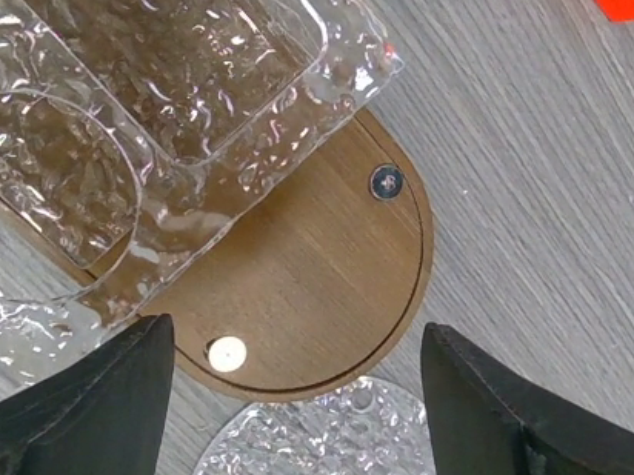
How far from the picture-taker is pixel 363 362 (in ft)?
0.762

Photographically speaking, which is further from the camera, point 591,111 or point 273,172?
point 591,111

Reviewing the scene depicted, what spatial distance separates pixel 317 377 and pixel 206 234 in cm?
12.0

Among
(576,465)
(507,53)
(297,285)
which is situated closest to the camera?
(576,465)

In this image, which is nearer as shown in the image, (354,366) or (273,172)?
(273,172)

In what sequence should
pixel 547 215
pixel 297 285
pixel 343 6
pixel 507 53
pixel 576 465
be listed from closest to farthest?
pixel 576 465
pixel 343 6
pixel 297 285
pixel 507 53
pixel 547 215

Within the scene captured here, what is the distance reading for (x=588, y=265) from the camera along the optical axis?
0.928ft

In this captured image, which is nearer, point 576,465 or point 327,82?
point 576,465

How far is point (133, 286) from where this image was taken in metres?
0.120

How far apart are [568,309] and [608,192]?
0.052 metres

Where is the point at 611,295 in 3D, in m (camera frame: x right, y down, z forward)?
(0.128, 0.026, 0.290)

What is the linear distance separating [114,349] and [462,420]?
6.3 cm

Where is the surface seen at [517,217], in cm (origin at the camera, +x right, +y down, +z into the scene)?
(8.0, -0.8, 26.8)

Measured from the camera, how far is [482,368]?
112mm

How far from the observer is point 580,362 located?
293 mm

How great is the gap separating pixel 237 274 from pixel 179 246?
9.3 centimetres

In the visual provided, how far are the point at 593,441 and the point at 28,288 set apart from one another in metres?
0.190

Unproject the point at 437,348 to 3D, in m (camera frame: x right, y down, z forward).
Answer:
(0.023, 0.021, 0.128)

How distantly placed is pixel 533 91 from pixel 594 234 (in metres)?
0.068

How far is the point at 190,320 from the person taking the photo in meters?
0.212

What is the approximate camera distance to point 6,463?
2.75 inches

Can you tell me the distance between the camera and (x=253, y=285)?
0.215 meters

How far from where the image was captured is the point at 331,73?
0.122 metres
